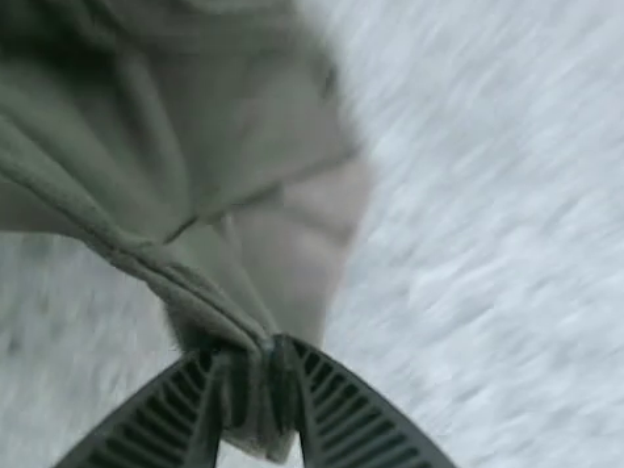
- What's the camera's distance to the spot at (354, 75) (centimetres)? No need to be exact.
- 24 centimetres
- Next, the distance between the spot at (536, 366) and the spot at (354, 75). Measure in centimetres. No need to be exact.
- 14 centimetres
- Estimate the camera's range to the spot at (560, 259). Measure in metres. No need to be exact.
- 0.24 metres
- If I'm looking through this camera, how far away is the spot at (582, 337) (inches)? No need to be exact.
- 9 inches
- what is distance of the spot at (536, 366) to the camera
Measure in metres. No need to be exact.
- 0.23 metres
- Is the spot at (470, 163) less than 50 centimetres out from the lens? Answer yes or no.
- yes
